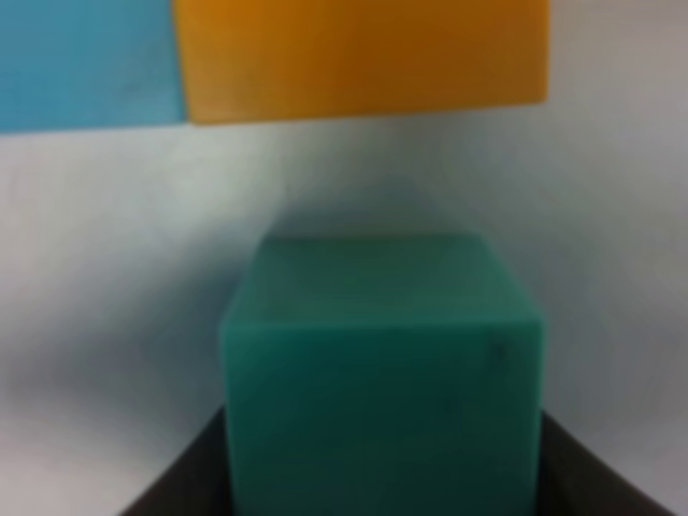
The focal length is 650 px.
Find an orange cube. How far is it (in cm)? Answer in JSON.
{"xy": [359, 54], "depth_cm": 7.5}
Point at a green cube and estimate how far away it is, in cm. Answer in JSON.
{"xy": [383, 377], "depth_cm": 8.9}
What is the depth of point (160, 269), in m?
0.12
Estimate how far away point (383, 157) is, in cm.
11.2
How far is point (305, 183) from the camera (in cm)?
11.3
